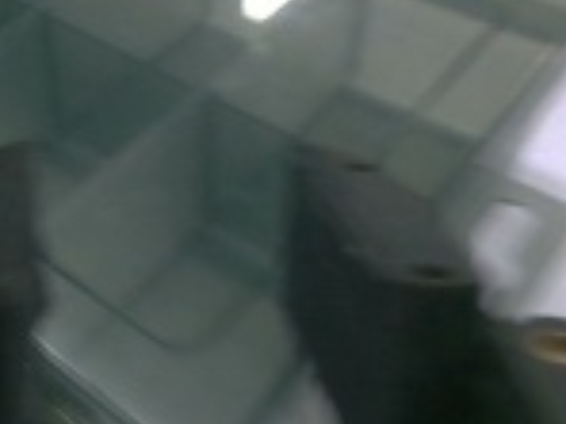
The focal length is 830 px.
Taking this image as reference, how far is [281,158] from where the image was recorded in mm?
163

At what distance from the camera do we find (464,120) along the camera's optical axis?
162mm

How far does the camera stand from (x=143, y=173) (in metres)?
0.157

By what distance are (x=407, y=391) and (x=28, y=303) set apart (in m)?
0.035

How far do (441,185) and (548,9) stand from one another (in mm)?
58

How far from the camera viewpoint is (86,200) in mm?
144

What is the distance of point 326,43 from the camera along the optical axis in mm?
181

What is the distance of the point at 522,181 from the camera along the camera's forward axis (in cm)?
20.9

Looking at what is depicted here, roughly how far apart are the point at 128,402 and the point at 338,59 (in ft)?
0.303

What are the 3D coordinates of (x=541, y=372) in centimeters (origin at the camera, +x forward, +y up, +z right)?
(7.2, -1.2, 1.9)

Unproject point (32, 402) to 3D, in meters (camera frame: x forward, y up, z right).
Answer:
(0.079, -0.019, -0.024)

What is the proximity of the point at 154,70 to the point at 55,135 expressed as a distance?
4.6cm

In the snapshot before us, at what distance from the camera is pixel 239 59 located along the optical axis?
0.172m

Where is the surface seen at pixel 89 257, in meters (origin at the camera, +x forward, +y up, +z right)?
(0.150, -0.009, -0.035)

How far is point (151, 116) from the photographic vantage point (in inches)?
6.93

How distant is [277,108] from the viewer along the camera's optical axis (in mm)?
164

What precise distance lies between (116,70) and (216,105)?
27 mm
